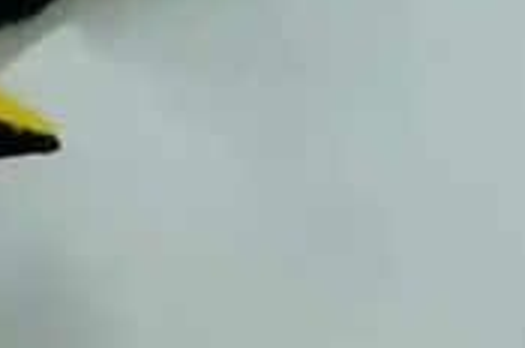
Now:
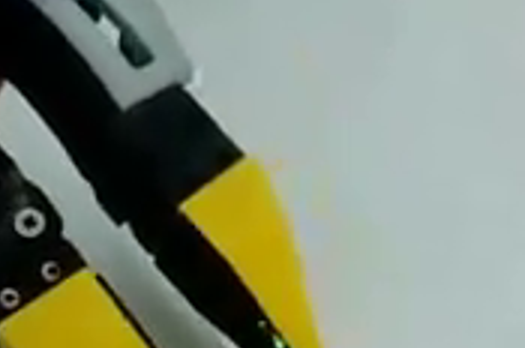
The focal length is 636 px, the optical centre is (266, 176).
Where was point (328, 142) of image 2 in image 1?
[478, 125]
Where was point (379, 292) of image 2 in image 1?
out of view
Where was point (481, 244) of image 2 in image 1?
out of view
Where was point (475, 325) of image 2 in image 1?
out of view
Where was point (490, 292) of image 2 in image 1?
out of view
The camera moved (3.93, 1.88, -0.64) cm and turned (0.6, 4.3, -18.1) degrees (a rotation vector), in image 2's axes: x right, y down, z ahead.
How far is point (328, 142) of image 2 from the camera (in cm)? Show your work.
In image 1: (478, 125)
Lens distortion: too large to triangulate
Depth: about 23.4 cm
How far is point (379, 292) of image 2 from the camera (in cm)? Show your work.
In image 1: out of view, so can't triangulate
Depth: about 17.5 cm
